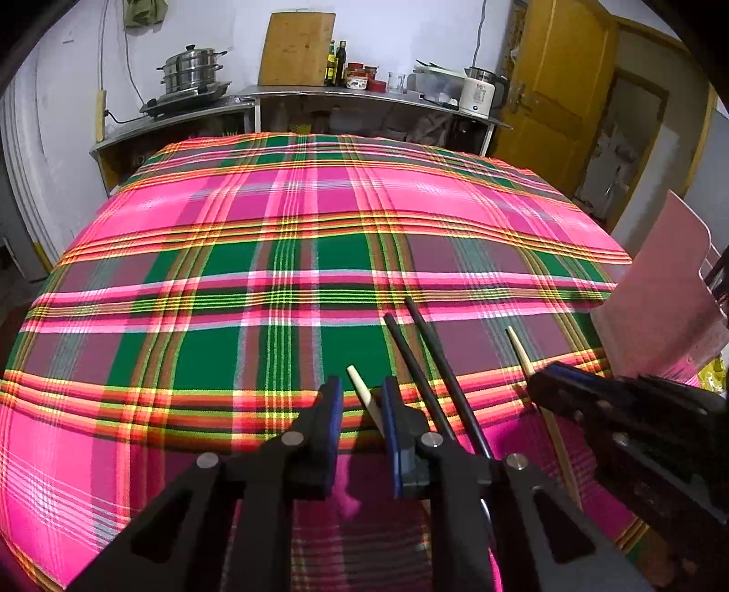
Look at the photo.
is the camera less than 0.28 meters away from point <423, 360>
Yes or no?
Yes.
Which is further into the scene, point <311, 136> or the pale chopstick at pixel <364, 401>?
The farther one is point <311, 136>.
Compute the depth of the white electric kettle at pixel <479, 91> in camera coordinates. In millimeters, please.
Looks like 819 millimeters.
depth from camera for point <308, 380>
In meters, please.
Roughly 0.127 meters.
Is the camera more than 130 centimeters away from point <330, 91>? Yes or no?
No.
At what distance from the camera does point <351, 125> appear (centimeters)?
Roughly 116.3 centimeters.
